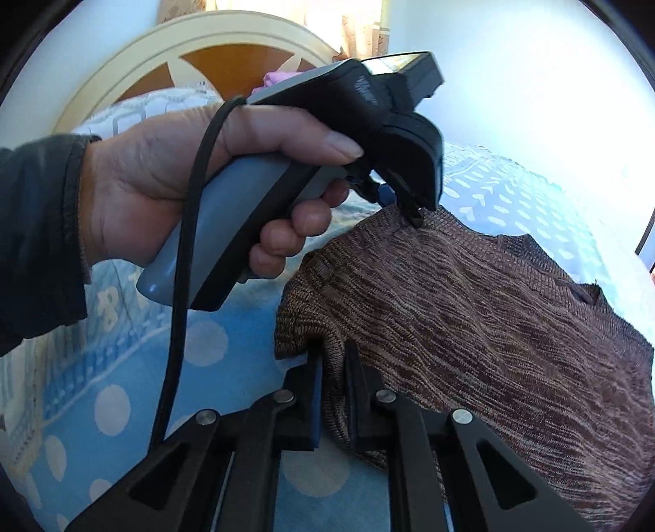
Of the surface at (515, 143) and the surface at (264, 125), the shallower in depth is the surface at (264, 125).
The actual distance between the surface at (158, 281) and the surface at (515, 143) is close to 2.212 metres.
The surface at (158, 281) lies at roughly 0.093 metres from the camera.
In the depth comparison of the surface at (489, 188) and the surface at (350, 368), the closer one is the surface at (350, 368).
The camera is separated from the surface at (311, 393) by 0.082 metres.
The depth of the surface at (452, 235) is 0.213 metres.
